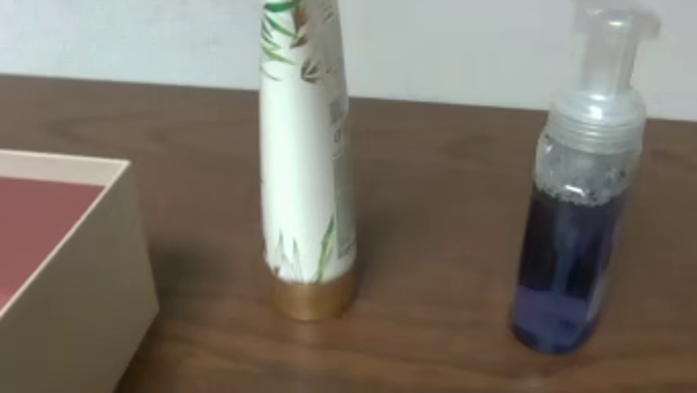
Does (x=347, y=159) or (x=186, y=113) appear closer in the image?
(x=347, y=159)

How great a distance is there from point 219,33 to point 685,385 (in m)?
0.47

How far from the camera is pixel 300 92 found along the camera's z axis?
0.938ft

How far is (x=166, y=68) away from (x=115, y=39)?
0.05 metres

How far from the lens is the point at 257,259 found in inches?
15.79

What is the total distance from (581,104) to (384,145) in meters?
0.25

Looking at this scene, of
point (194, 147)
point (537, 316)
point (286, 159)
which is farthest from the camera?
point (194, 147)

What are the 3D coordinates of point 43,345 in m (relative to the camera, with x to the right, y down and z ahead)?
(-0.113, 0.056, 0.246)

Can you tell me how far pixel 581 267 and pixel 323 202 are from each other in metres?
0.12

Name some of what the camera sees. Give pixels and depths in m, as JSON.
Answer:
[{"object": "white tube", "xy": [302, 106], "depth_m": 0.289}]

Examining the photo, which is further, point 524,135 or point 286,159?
point 524,135

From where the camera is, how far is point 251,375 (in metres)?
0.32

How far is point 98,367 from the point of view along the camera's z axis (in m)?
0.29

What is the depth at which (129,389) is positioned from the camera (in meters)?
0.31

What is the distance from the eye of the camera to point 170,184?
479mm

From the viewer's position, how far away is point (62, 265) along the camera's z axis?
25.6 centimetres

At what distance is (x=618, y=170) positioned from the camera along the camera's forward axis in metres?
0.29

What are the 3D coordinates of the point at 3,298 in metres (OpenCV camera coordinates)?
(-0.191, 0.057, 0.367)
